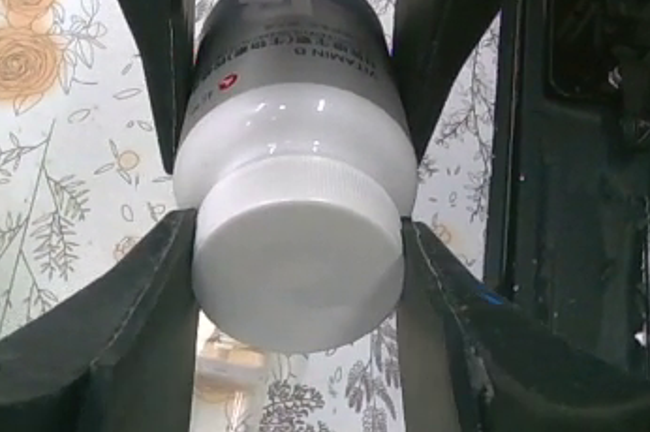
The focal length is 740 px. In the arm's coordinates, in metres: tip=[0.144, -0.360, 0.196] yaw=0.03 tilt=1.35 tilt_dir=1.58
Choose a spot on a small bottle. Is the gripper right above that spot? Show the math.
Small bottle: at (295, 156)
Where the gripper would land: (301, 234)
Offset right in the image ~ -0.003 m
Offset up in the image ~ 0.005 m
Image right, in the arm's axes = (cos(yaw), sin(yaw)) = (cos(0.03), sin(0.03)) = (1.000, 0.030)
Image up, in the arm's axes = (-sin(yaw), cos(yaw)) = (-0.030, 1.000)
Move = offset right * image right + offset up * image up = -0.003 * (1.000, 0.030) + 0.005 * (-0.030, 1.000) = (-0.003, 0.005) m
New position = tip + move = (0.144, -0.360) + (-0.003, 0.005) = (0.141, -0.355) m
Length of the move = sqrt((-0.003)**2 + 0.005**2) = 0.006 m
Lined up (within 0.02 m)? 0.006 < 0.02, so yes
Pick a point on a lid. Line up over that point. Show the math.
Lid: at (299, 233)
Where the gripper would land: (301, 234)
Offset right in the image ~ -0.002 m
Offset up in the image ~ -0.008 m
Image right, in the arm's axes = (cos(yaw), sin(yaw)) = (cos(0.03), sin(0.03)) = (1.000, 0.030)
Image up, in the arm's axes = (-sin(yaw), cos(yaw)) = (-0.030, 1.000)
Move = offset right * image right + offset up * image up = -0.002 * (1.000, 0.030) + (-0.008) * (-0.030, 1.000) = (-0.002, -0.008) m
New position = tip + move = (0.144, -0.360) + (-0.002, -0.008) = (0.142, -0.368) m
Length of the move = sqrt((-0.002)**2 + (-0.008)**2) = 0.008 m
Lined up to begin with (within 0.02 m)? 0.008 < 0.02, so yes
